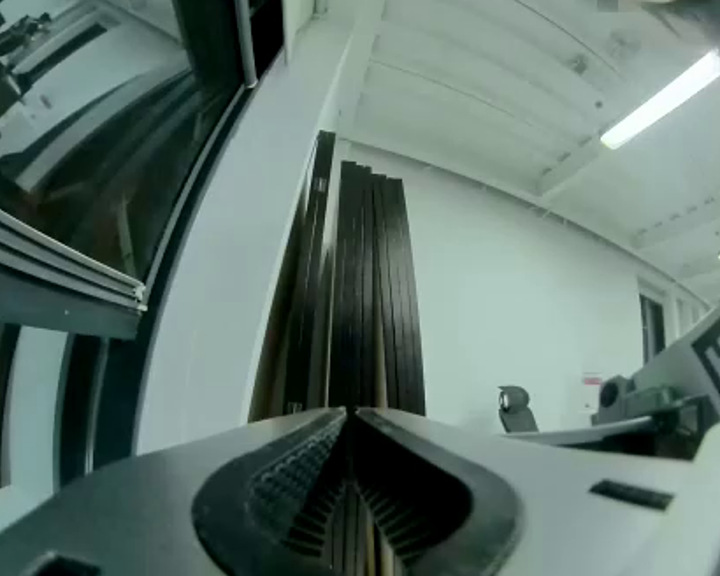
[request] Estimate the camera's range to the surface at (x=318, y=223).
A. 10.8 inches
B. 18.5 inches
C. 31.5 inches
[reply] C.
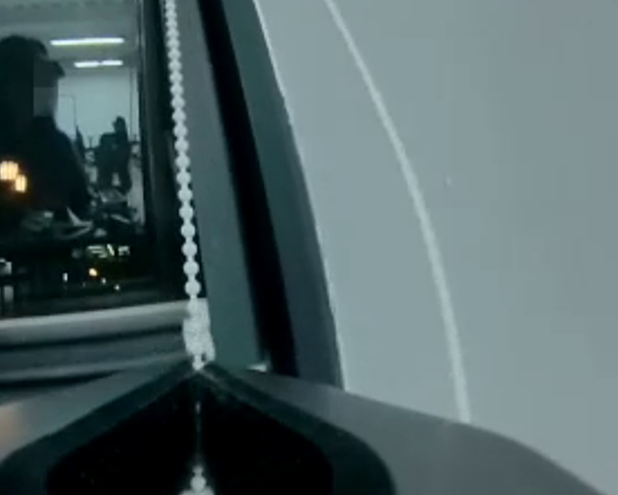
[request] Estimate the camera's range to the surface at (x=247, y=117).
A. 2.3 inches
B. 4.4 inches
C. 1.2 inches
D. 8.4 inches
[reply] D.
